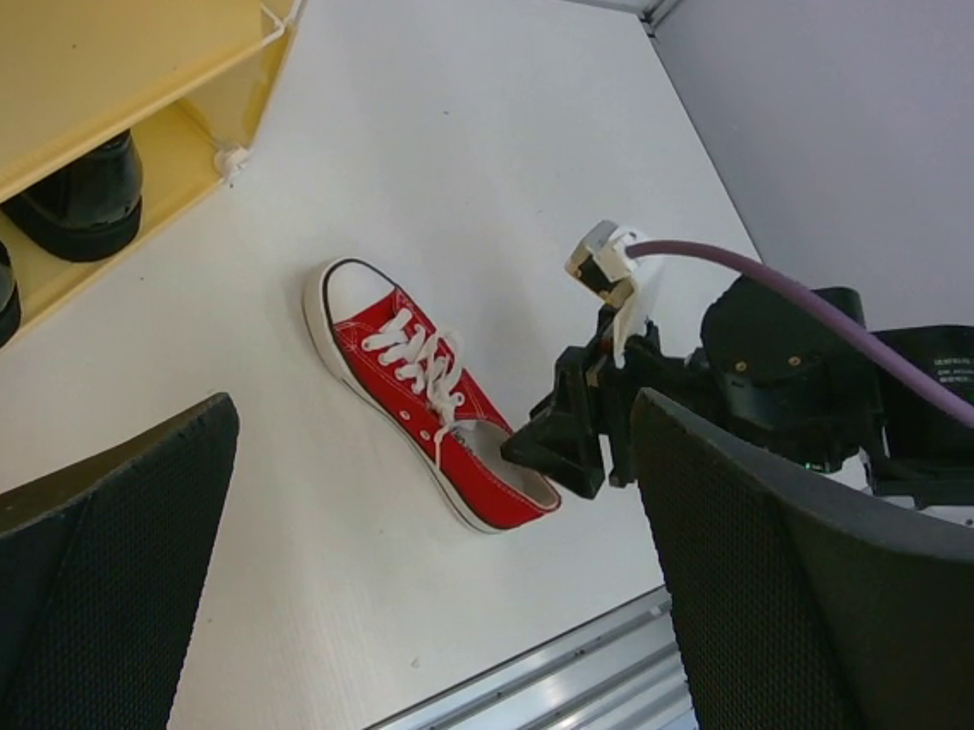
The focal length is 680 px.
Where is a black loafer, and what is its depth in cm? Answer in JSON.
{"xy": [79, 211], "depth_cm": 42.3}
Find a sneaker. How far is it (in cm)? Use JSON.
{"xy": [378, 340], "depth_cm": 50.6}
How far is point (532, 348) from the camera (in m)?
0.620
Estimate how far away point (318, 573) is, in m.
0.455
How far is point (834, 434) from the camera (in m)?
0.321
